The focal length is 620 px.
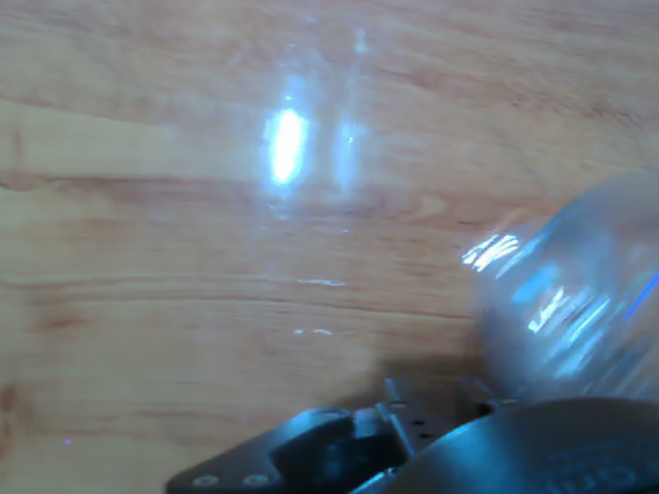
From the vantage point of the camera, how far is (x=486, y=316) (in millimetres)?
398

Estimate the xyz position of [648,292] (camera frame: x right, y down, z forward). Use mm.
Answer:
(203, 29, 396)

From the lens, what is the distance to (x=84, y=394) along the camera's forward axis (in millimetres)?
403

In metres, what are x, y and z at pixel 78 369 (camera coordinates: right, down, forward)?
(-0.162, 0.080, 0.403)

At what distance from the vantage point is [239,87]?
1.310 ft

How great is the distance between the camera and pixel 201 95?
0.399 m

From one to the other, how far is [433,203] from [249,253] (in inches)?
4.83

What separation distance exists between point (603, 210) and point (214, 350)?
0.264m

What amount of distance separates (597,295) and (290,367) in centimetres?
20.2

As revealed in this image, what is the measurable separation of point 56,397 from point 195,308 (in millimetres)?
107

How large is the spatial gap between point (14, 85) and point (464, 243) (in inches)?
12.06

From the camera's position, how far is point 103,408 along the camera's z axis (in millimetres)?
403

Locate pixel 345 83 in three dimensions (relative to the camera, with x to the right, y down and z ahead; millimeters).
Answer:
(10, -105, 399)

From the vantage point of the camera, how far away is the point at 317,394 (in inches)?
15.78

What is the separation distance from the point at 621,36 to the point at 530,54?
0.191 feet

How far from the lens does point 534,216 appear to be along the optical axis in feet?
1.304

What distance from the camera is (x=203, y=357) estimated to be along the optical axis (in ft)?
1.317

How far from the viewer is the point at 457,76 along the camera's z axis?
39.8 cm
